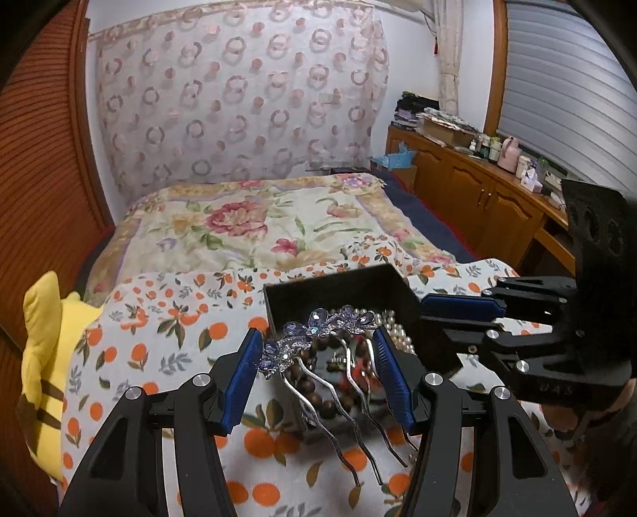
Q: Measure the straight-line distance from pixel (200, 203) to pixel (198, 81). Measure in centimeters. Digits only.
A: 108.1
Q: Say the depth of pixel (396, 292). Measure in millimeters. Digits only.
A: 233
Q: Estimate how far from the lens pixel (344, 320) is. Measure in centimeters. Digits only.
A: 12.1
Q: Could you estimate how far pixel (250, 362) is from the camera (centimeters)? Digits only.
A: 9.8
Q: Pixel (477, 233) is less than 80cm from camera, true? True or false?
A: False
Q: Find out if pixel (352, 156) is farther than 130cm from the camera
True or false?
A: True
